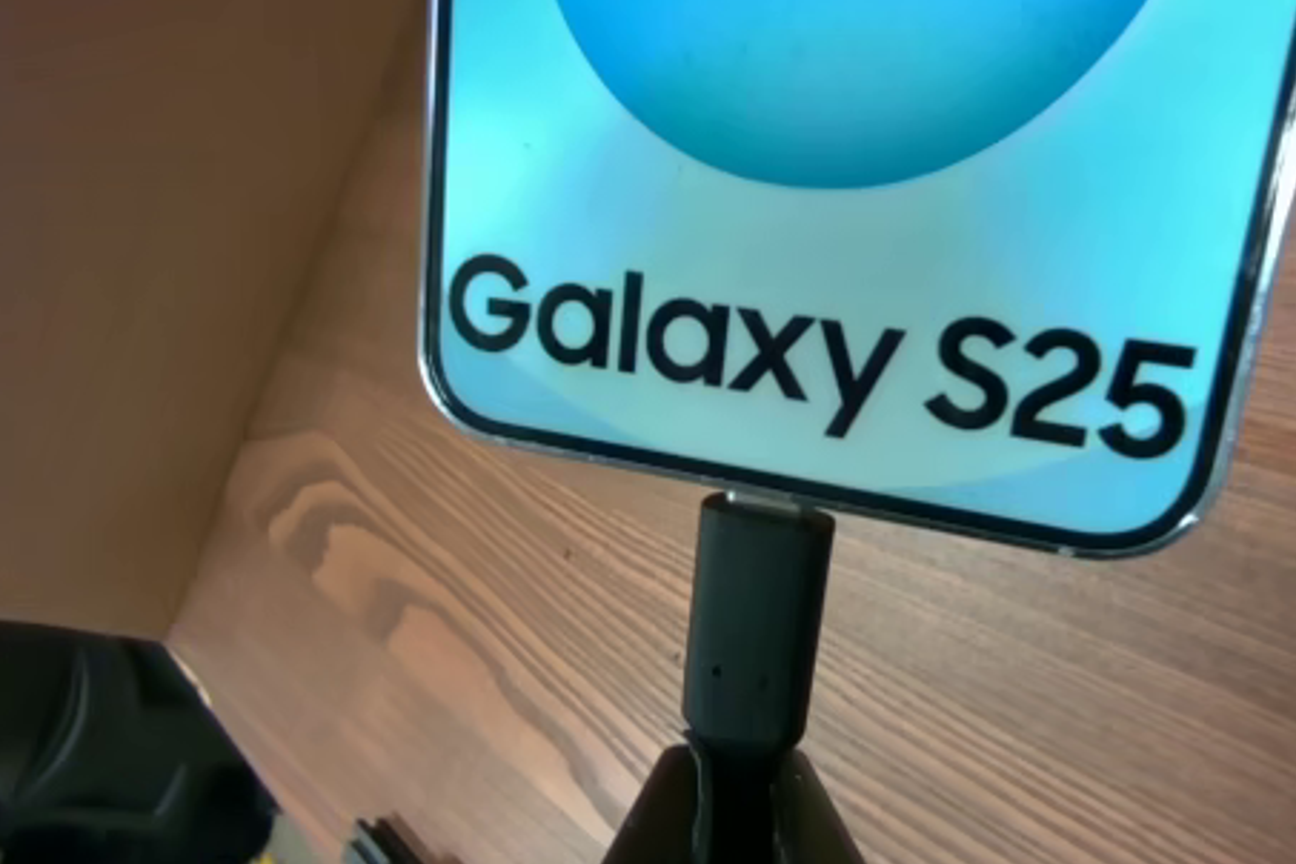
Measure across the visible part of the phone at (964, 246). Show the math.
Real size ≈ 6.5 cm
Opposite edges: (427, 246), (1277, 246)
Size in the image = 1277 − 427 = 850 px
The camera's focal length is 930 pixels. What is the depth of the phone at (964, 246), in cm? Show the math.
Distance = focal length × real size / size in the image = 930 × 6.5 / 850 = 7.1 cm
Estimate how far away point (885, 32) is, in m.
0.066
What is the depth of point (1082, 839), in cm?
31.9
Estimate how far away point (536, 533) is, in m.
0.541
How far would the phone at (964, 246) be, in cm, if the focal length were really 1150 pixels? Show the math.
Distance = focal length × real size / size in the image = 1150 × 6.5 / 850 = 8.8 cm
